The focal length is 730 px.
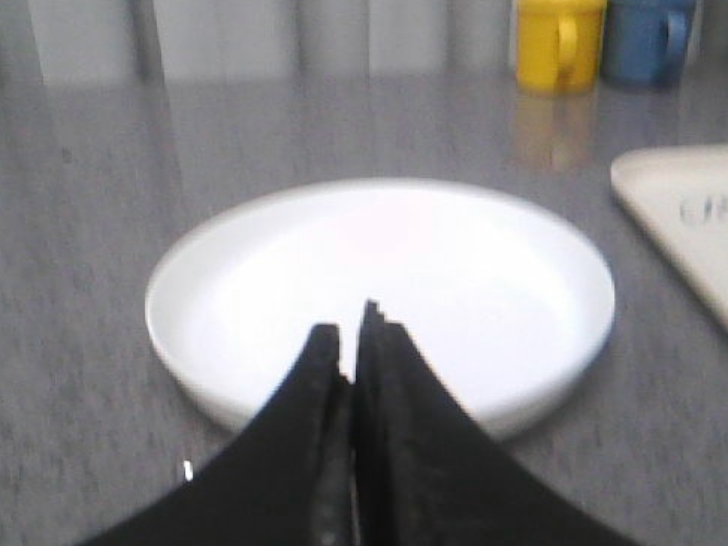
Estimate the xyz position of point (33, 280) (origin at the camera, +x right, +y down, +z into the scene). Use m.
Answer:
(-0.158, 0.003, 0.355)

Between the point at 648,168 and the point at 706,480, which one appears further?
the point at 648,168

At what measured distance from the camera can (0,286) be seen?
0.350 metres

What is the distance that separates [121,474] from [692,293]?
0.236m

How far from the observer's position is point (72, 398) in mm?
272

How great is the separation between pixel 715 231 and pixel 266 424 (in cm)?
33.3

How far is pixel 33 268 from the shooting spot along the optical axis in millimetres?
366

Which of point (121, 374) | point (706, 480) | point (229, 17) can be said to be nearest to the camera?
point (706, 480)

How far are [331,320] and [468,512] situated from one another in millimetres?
244

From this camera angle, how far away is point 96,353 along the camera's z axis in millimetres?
297

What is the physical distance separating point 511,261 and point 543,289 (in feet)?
0.088

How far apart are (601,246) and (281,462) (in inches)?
12.28

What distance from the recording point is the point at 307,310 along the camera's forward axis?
319mm

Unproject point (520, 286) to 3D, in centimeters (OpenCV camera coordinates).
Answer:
(6.9, 0.6, 32.4)

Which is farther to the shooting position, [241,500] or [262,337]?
[262,337]

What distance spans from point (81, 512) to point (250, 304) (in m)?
0.117

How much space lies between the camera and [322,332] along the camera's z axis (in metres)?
0.120

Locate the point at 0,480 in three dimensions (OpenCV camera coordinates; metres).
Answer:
(-0.114, 0.065, 0.238)

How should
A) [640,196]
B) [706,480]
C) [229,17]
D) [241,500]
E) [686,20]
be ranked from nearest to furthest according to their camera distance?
[241,500], [706,480], [640,196], [686,20], [229,17]

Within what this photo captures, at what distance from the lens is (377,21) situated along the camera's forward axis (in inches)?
26.83

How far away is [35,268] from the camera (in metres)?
0.366

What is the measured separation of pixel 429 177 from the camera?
0.461 meters

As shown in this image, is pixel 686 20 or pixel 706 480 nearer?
pixel 706 480
